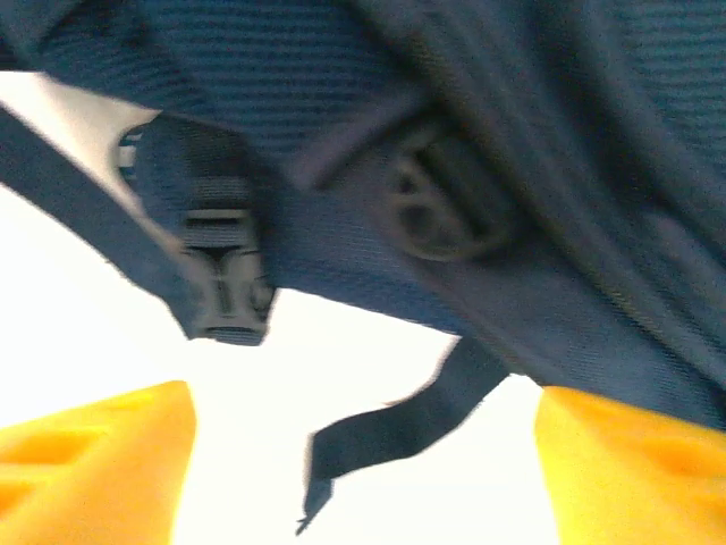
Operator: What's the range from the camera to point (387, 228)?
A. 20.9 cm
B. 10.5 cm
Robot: B
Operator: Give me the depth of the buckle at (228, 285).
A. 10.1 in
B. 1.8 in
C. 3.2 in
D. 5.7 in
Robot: D
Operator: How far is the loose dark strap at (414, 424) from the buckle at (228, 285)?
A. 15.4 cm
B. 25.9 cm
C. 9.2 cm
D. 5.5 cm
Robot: C
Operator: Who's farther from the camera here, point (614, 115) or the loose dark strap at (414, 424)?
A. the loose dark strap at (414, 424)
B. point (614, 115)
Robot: A
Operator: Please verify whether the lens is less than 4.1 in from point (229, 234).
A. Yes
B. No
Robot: B
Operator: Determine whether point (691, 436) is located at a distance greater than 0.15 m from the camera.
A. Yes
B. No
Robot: B
